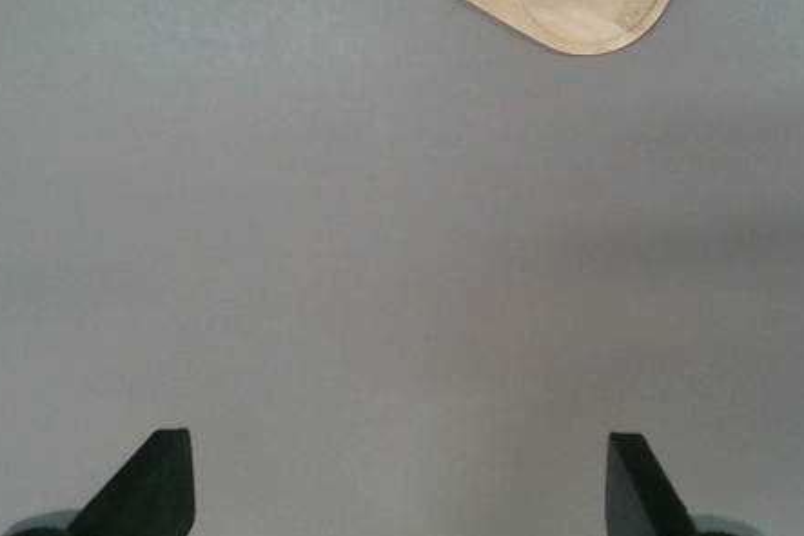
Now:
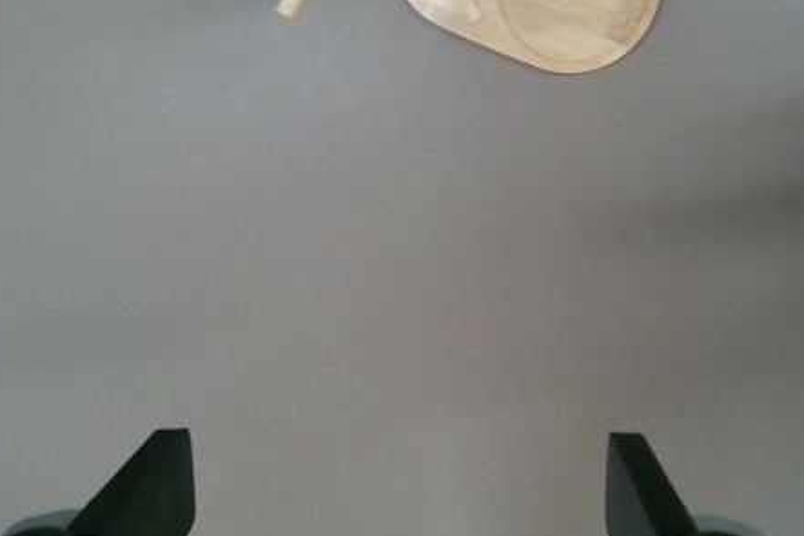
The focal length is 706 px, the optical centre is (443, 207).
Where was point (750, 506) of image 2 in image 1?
[693, 498]
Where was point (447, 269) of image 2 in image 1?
[427, 238]
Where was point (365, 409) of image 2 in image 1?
[326, 371]
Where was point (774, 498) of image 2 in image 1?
[716, 493]
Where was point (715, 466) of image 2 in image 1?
[666, 457]
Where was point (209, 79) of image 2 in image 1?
[203, 14]
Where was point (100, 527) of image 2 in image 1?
on the gripper
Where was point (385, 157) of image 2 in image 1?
[378, 117]
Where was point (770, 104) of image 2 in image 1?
[763, 110]
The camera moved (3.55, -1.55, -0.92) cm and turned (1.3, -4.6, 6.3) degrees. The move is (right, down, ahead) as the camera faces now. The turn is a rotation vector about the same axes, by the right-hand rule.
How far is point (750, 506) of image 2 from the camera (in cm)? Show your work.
Same point in image 1: (693, 498)
Lens distortion: small
Without the rotation = (693, 498) rotated by (-1.3, 4.6, -6.3) degrees = (795, 494)
Parallax in x = 795 - 750 = 45 px
Pixels from centre = 795 - 443 = 352 px
Depth = (focal length * move right - pixels from centre * move ahead) / parallax = (706 * 3.55 - 352 * (-0.92)) / 45 = (2506.3 - (-323.84)) / 45 = 2830.14 / 45 = 62.9 cm
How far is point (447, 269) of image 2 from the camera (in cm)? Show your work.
Same point in image 1: (427, 238)
Lens distortion: small
Without the rotation = (427, 238) rotated by (-1.3, 4.6, -6.3) degrees = (488, 253)
Parallax in x = 488 - 447 = 41 px
Pixels from centre = 488 - 443 = 45 px
Depth = (focal length * move right - pixels from centre * move ahead) / parallax = (706 * 3.55 - 45 * (-0.92)) / 41 = (2506.3 - (-41.4)) / 41 = 2547.7 / 41 = 62.1 cm
